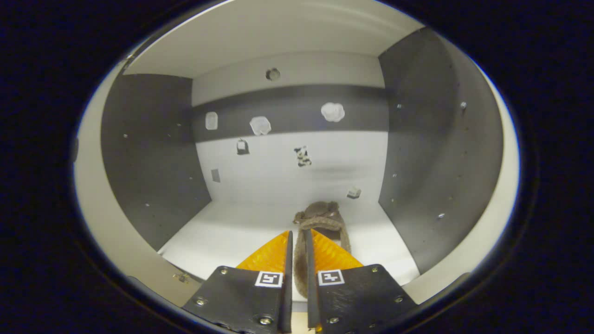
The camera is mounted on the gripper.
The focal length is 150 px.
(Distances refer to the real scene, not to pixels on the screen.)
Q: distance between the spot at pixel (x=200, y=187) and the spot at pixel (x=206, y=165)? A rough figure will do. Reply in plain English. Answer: The distance is about 7 cm.
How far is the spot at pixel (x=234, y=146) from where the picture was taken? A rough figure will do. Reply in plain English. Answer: 33 cm or so.
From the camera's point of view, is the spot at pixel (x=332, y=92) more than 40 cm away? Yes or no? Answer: no
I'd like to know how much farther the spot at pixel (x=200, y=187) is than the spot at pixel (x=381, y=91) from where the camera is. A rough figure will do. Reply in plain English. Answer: Around 10 cm deeper.
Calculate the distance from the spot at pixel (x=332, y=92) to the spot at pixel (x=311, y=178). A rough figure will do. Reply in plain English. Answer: My estimate is 23 cm.
